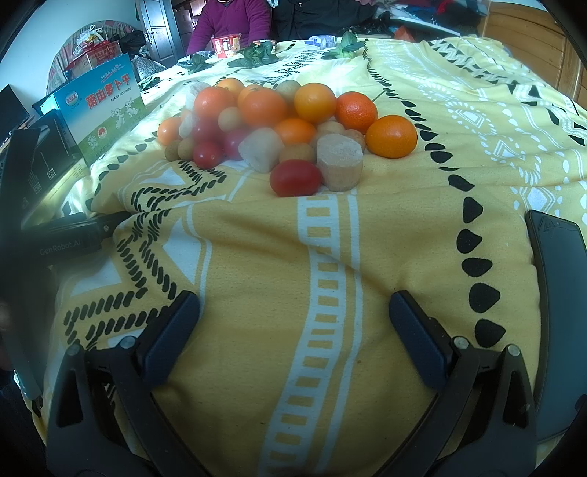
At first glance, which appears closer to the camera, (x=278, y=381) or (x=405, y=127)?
(x=278, y=381)

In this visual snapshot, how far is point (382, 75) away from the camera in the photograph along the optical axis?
0.304 meters

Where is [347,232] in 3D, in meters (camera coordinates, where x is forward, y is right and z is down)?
(0.102, 0.027, -0.001)

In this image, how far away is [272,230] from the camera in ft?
0.353

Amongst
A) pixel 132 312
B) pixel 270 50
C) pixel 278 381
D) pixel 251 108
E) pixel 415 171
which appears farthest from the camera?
pixel 270 50

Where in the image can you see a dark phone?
(561,294)

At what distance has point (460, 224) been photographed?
94 millimetres

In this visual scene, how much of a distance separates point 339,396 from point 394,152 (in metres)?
0.155

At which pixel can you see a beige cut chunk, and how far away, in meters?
(339, 161), 0.129 meters

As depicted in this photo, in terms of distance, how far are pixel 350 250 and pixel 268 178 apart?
86mm

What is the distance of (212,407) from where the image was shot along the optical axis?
0.207 ft

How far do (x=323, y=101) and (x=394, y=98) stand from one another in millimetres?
124

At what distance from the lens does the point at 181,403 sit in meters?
0.063

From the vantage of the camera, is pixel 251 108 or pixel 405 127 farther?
pixel 251 108

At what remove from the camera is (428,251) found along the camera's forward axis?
9.9 centimetres

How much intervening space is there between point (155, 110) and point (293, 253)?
16.41 inches

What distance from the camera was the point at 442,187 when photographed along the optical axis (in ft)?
0.344

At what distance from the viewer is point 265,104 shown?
156 millimetres

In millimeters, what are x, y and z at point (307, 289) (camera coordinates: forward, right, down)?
(98, 8, 25)
